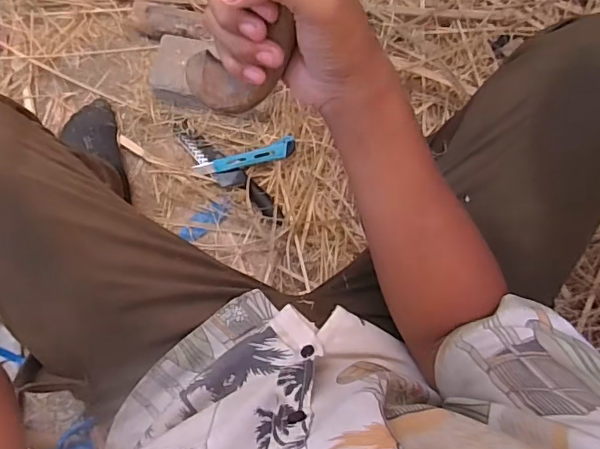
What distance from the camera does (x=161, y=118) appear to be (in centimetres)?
86.5

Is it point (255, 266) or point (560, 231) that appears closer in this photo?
point (560, 231)

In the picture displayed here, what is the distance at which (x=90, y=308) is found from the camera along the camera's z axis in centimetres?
40.2

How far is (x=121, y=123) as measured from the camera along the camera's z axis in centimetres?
86.6

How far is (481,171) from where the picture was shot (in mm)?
425

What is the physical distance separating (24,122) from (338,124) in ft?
0.923

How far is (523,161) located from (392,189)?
0.452 feet

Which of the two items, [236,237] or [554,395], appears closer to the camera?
[554,395]

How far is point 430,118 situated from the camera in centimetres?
86.5

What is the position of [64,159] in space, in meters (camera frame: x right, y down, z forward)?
(-0.203, -0.056, 0.429)

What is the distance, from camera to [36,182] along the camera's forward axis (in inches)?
15.48

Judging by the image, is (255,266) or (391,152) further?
(255,266)

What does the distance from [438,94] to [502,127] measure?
46.7 cm

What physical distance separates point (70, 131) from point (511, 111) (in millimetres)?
721

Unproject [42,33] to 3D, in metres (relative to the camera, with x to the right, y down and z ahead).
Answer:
(-0.464, -0.344, 0.896)

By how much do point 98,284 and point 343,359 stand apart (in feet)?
0.676

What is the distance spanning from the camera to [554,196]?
1.315ft

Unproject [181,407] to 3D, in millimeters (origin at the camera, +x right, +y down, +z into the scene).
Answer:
(-90, 138, 375)

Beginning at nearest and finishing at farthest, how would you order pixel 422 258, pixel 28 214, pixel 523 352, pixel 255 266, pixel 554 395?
pixel 554 395 → pixel 523 352 → pixel 422 258 → pixel 28 214 → pixel 255 266

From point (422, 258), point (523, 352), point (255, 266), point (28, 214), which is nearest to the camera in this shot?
point (523, 352)

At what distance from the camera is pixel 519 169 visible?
402 millimetres

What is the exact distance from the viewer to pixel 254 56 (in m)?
0.296
